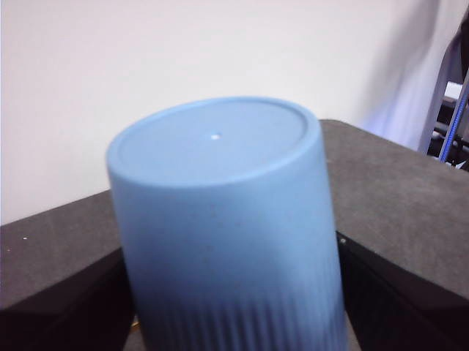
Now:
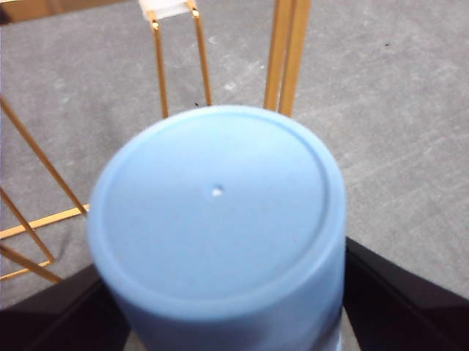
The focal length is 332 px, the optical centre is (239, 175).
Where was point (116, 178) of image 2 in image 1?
moved
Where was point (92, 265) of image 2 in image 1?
on the gripper
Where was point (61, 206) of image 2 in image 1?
out of view
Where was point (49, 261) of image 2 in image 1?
out of view
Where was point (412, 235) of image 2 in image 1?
out of view
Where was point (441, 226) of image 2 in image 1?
out of view
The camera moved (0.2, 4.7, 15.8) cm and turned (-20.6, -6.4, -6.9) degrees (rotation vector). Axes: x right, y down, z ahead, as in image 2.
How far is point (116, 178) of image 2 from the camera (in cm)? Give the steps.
In image 1: it moved, so can't triangulate
Estimated depth ≈ 8.2 cm
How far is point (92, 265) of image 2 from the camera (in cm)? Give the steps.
In image 1: it moves with the camera, so can't triangulate
Estimated depth ≈ 10.2 cm
